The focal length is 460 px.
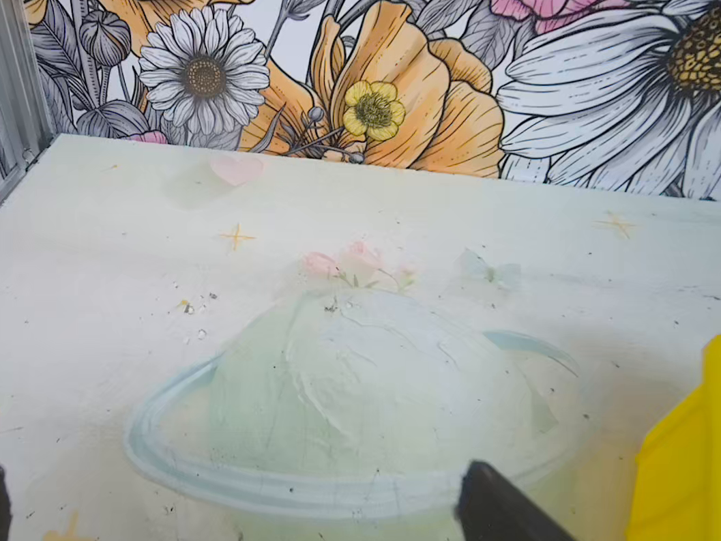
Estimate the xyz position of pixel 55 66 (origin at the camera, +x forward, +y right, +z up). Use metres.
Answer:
(0.395, -0.306, 0.195)

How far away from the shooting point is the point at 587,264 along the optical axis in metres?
0.413

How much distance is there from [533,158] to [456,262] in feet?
0.557

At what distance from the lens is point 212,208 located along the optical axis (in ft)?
1.222

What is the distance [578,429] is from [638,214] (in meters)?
0.262

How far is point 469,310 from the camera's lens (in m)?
0.347

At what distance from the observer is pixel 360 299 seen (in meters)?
0.328

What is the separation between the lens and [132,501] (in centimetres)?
20.4

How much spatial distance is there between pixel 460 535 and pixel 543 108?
355 millimetres

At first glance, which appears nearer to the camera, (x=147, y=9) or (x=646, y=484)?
(x=646, y=484)

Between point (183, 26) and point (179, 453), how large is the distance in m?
0.349

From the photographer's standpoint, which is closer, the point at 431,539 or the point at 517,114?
the point at 431,539

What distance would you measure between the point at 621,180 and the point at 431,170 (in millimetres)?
170

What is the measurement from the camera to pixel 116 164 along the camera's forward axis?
39.2 cm

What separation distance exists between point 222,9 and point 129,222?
7.88 inches

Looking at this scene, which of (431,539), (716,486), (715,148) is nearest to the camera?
(716,486)

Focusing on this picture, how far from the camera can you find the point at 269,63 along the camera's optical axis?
1.365 ft

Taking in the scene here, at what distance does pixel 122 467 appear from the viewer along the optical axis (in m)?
0.213

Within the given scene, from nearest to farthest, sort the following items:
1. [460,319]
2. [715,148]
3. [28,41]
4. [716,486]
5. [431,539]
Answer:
[716,486] → [431,539] → [460,319] → [28,41] → [715,148]

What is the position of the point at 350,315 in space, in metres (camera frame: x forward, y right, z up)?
(0.316, -0.009, -0.027)

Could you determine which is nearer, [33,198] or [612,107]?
[33,198]

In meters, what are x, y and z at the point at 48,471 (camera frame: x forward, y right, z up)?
(0.203, -0.153, -0.094)

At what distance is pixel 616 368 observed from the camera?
33.7cm
